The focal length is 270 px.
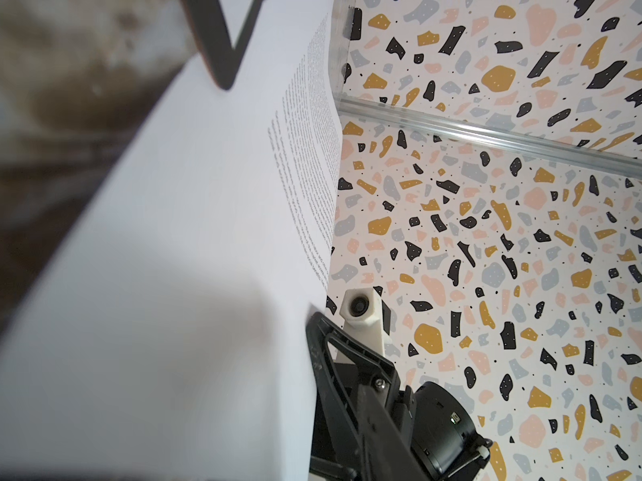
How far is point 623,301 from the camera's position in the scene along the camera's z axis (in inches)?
25.04

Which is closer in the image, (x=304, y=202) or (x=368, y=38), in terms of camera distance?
(x=304, y=202)

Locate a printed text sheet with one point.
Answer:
(189, 249)

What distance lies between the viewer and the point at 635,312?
633 mm

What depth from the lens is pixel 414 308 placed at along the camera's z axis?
0.578 metres

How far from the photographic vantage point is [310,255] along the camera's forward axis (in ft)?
0.552

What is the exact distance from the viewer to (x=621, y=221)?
683mm

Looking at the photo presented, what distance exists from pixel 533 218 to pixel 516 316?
0.767ft

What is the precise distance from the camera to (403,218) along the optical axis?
2.090 ft

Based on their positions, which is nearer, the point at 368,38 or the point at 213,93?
the point at 213,93

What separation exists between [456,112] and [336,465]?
736 millimetres

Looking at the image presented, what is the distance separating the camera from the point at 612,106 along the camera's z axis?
583 millimetres

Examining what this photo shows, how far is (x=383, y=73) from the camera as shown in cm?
61.9

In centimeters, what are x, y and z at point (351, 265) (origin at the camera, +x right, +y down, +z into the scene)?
(6.7, 5.4, 58.8)

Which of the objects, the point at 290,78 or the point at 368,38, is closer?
the point at 290,78

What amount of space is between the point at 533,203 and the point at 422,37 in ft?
1.499

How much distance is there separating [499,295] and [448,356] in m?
0.184

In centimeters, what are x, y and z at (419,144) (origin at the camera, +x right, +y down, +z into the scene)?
(24.9, -22.5, 69.5)
